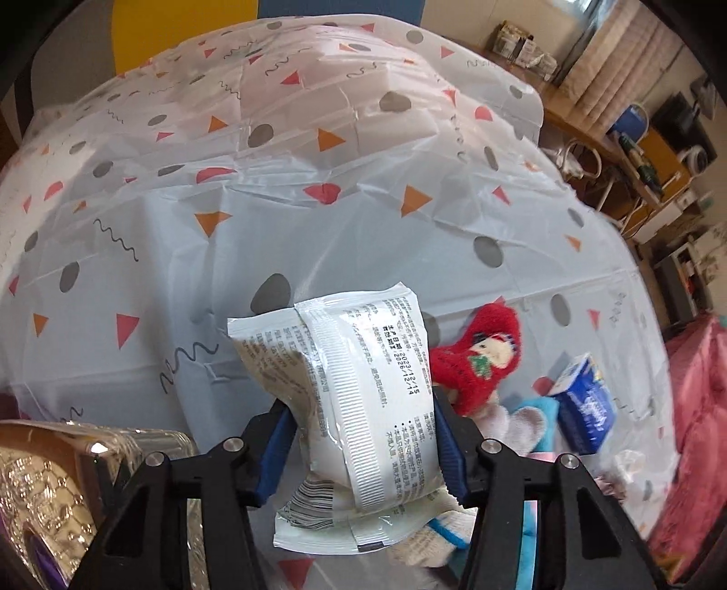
The distance between the lens and the white packet @ x=350, y=409 is 4 in.
In the real scene, the white packet @ x=350, y=409 and the red plush @ x=477, y=358 are separated by 3 in, point to point.
The estimated depth of point x=554, y=344 from the camera is 8 in.
